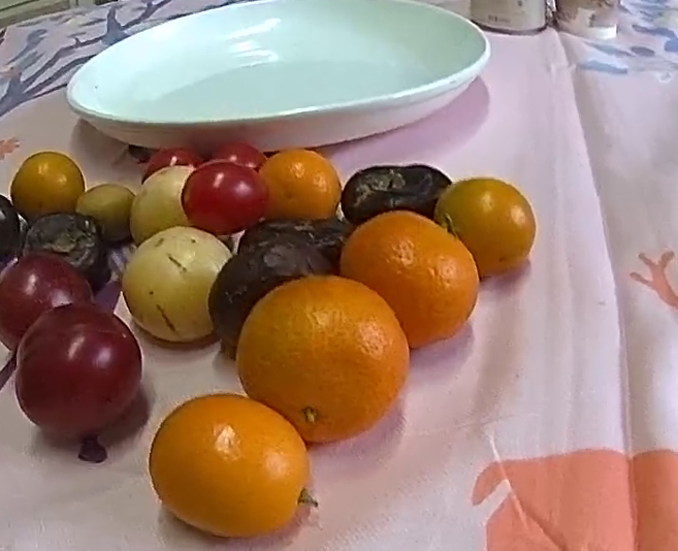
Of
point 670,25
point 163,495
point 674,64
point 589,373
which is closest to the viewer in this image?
point 163,495

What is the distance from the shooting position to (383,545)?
0.489ft

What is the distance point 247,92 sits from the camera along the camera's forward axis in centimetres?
39.2

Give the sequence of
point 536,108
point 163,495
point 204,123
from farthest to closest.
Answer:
point 536,108, point 204,123, point 163,495

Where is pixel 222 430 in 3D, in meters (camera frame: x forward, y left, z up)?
(0.149, 0.028, -0.037)

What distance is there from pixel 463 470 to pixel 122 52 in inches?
15.03

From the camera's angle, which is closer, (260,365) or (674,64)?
(260,365)

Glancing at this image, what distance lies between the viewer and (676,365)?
0.627 feet

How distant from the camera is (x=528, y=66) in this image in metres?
0.422

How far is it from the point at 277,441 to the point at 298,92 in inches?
11.06

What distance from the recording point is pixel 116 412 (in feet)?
0.582

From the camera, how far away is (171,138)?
0.967ft

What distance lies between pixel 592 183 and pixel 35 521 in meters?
0.273

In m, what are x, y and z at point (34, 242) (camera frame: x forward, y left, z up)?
(0.243, 0.125, 0.017)

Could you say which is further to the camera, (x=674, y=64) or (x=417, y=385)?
(x=674, y=64)

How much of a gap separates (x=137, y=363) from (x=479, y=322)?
11.4cm

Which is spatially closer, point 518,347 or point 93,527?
point 93,527

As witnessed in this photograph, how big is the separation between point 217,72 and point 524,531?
37.1 cm

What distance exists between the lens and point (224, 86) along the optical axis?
404 mm

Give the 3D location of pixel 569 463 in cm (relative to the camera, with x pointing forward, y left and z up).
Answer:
(16.6, -6.6, -5.0)

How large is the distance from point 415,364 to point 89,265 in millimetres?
135

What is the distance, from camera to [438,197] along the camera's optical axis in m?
0.253

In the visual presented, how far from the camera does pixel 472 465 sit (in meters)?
0.167
